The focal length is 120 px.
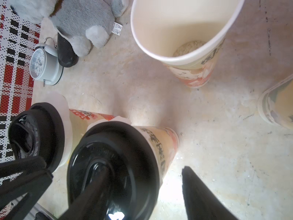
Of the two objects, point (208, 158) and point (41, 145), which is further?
point (208, 158)

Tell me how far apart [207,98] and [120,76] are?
0.720 ft

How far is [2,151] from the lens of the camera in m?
0.50

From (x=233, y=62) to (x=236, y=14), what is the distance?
0.579 ft

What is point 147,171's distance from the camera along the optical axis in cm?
9.1

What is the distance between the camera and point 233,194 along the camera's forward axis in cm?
21.5

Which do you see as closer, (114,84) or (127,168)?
(127,168)

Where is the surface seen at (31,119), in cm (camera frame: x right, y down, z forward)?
(-14.1, 1.0, 14.9)

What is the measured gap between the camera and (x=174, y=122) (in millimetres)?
264

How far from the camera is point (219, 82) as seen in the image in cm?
23.3

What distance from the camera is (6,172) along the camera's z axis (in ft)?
0.34

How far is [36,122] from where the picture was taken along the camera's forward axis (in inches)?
5.66

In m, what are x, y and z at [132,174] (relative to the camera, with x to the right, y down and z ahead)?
(-0.010, 0.041, 0.085)

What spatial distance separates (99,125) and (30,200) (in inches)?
3.15

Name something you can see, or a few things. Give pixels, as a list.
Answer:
- cup (159, 144)

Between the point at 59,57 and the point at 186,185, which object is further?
the point at 59,57

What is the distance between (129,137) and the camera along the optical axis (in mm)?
96

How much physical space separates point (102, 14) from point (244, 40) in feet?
1.03
